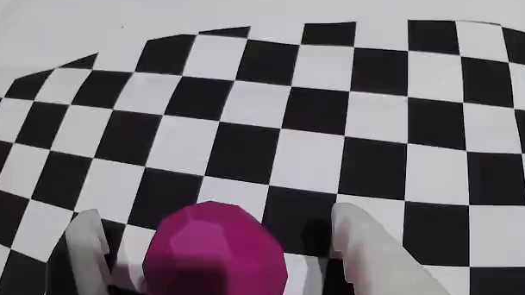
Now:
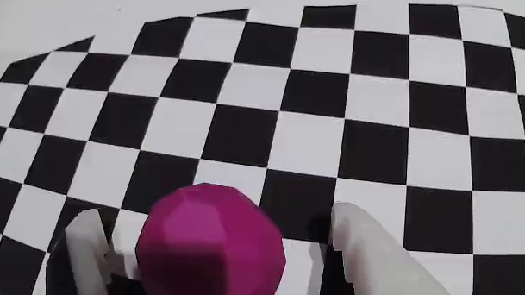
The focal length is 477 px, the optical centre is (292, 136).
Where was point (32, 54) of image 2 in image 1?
[36, 71]
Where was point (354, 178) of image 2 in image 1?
[354, 193]
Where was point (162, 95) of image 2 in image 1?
[166, 113]
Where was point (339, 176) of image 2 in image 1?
[339, 192]
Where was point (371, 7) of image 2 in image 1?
[370, 23]
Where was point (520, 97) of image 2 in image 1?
[517, 111]
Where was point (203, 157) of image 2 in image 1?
[206, 174]
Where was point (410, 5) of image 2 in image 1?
[409, 21]
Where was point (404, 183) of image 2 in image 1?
[403, 198]
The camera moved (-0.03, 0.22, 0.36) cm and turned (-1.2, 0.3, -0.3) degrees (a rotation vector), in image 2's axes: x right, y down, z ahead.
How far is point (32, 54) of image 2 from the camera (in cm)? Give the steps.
In image 1: (36, 71)
Lens distortion: too large to triangulate
Estimated depth ~ 16.9 cm
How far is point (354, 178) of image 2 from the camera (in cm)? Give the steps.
In image 1: (354, 193)
Lens distortion: small
With the camera's turn undone = (354, 193) rotated by (1.2, -0.3, 0.3) degrees = (351, 183)
Parallax in y = 183 - 178 = 5 px, too small to triangulate
Estimated depth ~ 13.1 cm
